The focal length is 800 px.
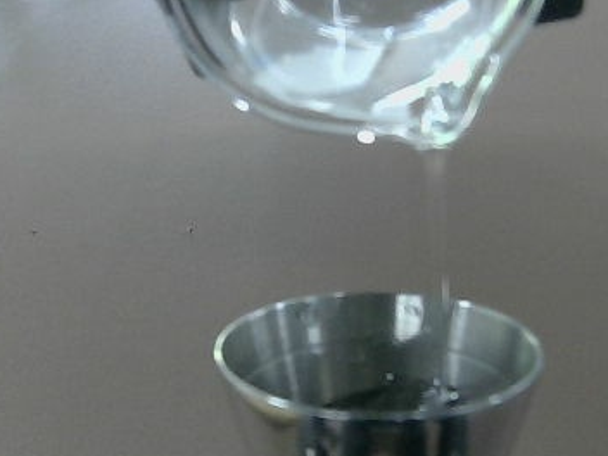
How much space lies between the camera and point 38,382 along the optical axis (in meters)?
0.376

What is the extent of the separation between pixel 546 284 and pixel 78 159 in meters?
0.312

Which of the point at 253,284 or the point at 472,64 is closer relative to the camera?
the point at 472,64

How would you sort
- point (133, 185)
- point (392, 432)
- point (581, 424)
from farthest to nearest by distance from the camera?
point (133, 185) → point (581, 424) → point (392, 432)

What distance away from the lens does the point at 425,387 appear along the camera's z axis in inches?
5.80

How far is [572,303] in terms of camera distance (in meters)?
0.371

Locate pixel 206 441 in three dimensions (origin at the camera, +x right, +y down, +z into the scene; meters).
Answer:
(-0.040, 0.088, 0.336)

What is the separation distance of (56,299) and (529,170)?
269 millimetres

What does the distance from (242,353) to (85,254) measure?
13.03 inches

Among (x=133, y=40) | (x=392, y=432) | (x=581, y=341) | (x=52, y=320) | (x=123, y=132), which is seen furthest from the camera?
(x=133, y=40)

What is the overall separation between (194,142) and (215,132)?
0.054 ft

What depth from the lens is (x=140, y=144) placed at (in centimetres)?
53.7

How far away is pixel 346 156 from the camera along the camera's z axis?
1.617 feet

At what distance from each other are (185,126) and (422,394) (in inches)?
16.76

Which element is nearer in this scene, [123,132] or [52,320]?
[52,320]

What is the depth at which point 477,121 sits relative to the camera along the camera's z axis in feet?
1.653

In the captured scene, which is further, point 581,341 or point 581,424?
point 581,341

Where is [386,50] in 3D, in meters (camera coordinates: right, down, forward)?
(0.012, -0.026, 0.117)

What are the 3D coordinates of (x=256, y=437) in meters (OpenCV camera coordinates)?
(-0.007, 0.031, 0.121)

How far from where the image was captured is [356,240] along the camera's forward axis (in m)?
0.427

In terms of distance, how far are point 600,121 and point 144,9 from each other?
43.0cm

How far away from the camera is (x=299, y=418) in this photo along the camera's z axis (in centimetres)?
11.0

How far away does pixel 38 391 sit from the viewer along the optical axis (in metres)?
0.371
